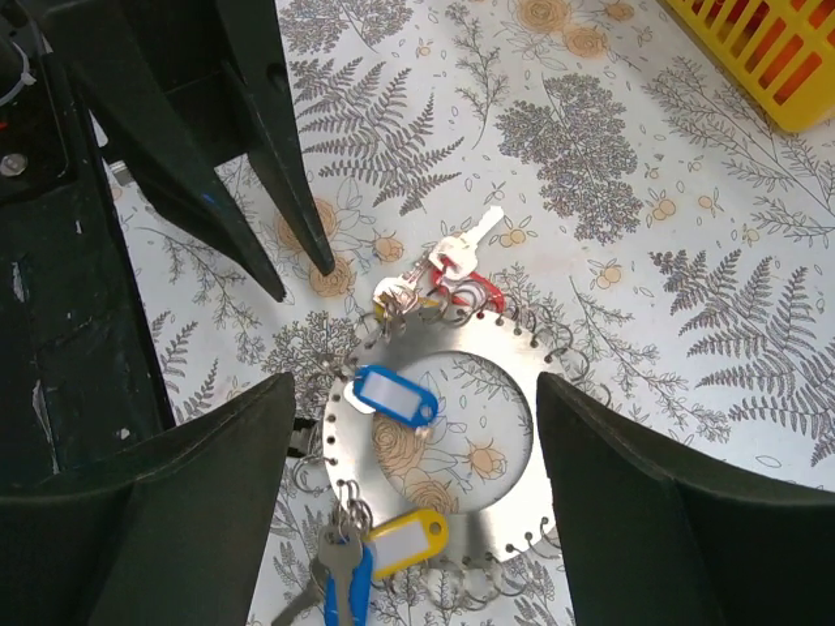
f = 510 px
For moving the red-tagged key @ 493,294 to the yellow key @ 412,537, state the direction in the image: up or down.

down

Does the yellow key @ 412,537 have a width above 2 inches? (yes/no)

No.

